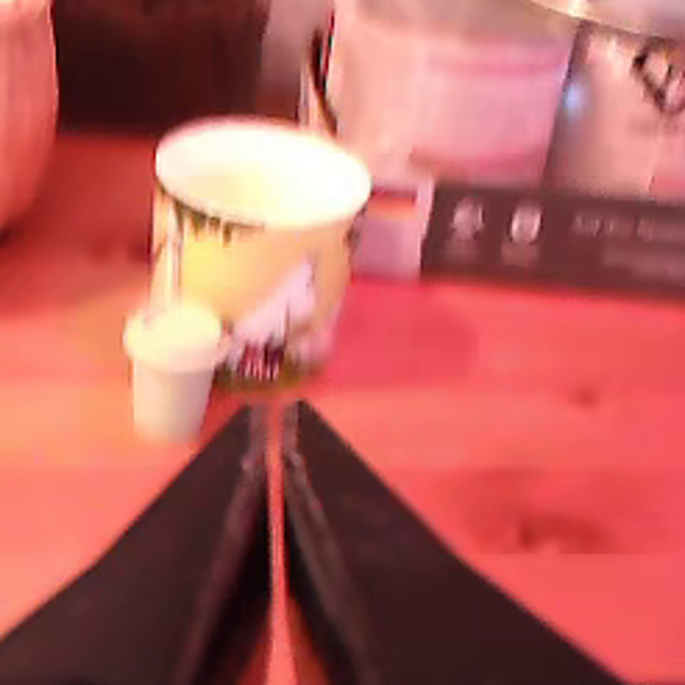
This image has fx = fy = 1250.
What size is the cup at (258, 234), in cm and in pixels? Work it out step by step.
Real size ≈ 10.8 cm
Edge pixels: (249, 384), (266, 120)
Size in the image = √((266 - 249)² + (384 - 120)²) = 265 px
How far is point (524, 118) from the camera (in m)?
0.547
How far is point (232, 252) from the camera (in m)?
0.446
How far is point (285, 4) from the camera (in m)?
0.772
